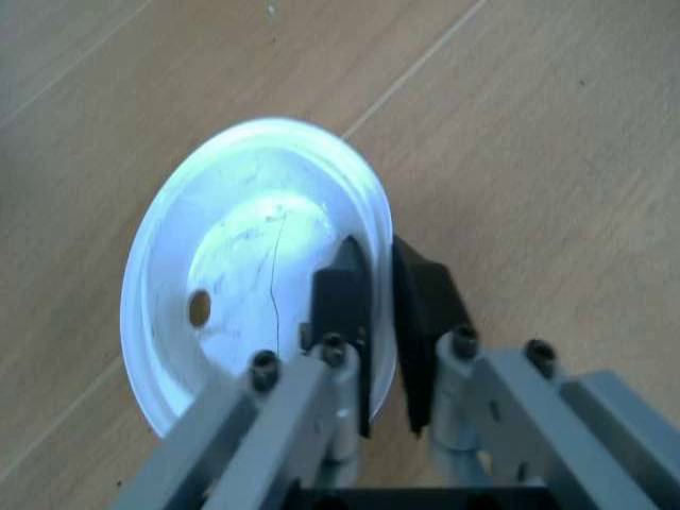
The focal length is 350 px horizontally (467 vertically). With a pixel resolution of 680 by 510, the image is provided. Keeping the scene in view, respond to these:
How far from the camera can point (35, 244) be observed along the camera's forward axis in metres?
0.173

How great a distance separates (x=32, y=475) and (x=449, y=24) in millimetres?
241

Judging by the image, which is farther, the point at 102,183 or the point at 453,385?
the point at 102,183

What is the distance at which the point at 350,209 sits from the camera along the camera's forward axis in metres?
0.145

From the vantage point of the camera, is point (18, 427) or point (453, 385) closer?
point (453, 385)

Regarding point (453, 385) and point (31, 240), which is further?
point (31, 240)

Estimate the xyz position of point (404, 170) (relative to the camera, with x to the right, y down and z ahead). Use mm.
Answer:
(29, -29, 152)

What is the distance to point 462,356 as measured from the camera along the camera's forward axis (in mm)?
89

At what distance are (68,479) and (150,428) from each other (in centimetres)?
3.8

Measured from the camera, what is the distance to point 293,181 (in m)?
0.154

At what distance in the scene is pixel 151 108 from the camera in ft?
0.612

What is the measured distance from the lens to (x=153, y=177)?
0.172 metres

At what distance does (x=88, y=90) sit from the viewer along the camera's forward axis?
0.198 metres

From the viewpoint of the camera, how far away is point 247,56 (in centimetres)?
18.6

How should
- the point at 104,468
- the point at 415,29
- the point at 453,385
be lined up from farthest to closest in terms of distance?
the point at 415,29, the point at 104,468, the point at 453,385

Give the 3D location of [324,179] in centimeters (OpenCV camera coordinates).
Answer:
(-0.6, -2.6, 14.8)

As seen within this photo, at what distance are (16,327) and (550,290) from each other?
23.5 centimetres

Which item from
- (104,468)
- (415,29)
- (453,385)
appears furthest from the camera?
(415,29)

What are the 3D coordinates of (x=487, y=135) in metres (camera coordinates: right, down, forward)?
(0.065, -0.041, 0.150)

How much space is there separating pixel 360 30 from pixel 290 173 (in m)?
0.074

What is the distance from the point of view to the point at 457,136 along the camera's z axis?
0.153 metres

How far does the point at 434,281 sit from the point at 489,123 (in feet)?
0.248

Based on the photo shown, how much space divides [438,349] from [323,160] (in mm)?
82
